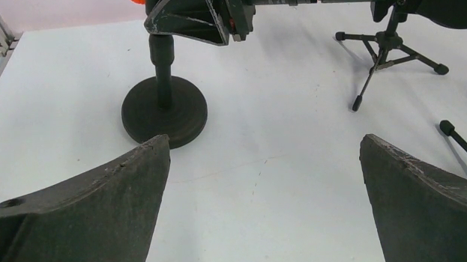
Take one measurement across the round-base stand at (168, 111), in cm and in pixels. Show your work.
True size ≈ 11.6 cm
Edge pixels: (123, 103), (206, 118)
Size in the image = √((206 − 123)² + (118 − 103)²) = 84 px
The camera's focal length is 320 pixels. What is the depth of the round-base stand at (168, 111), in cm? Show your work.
Distance = focal length × true size / size in the image = 320 × 11.6 / 84 = 44.2 cm
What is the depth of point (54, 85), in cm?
49.4
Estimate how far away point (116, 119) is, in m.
0.447
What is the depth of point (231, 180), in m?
0.381
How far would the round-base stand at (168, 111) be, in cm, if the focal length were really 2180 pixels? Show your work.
Distance = focal length × true size / size in the image = 2180 × 11.6 / 84 = 301.0 cm
